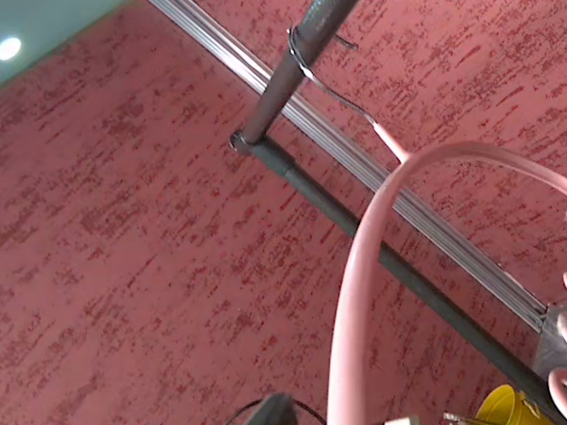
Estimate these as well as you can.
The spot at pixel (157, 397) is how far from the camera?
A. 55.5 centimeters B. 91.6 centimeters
B.
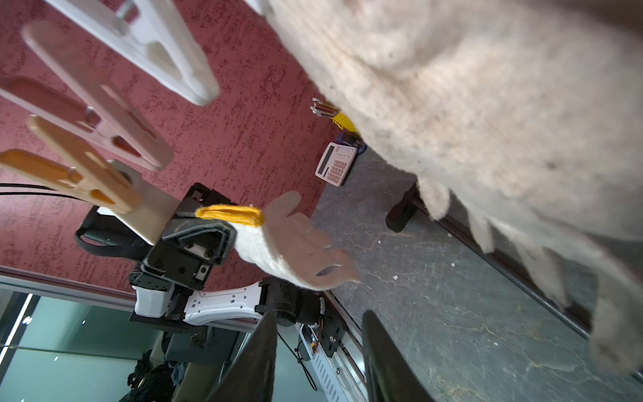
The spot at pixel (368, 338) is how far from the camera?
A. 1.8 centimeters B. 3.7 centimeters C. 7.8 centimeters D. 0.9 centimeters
C.
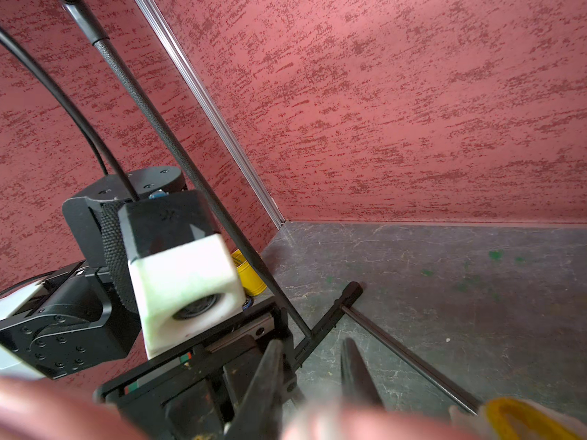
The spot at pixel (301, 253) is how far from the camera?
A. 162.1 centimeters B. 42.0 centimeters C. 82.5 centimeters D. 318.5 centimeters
C.
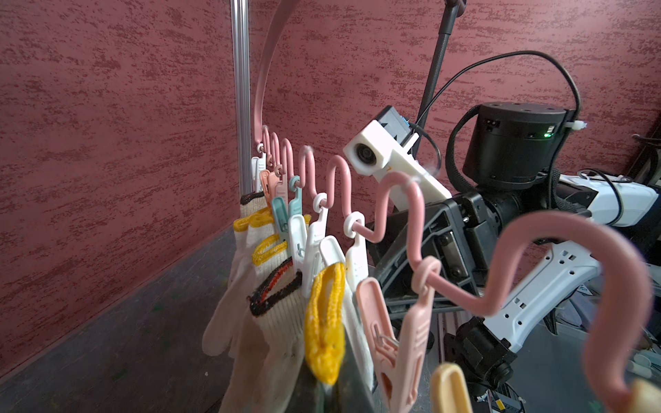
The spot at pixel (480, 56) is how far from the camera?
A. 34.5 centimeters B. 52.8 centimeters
B.
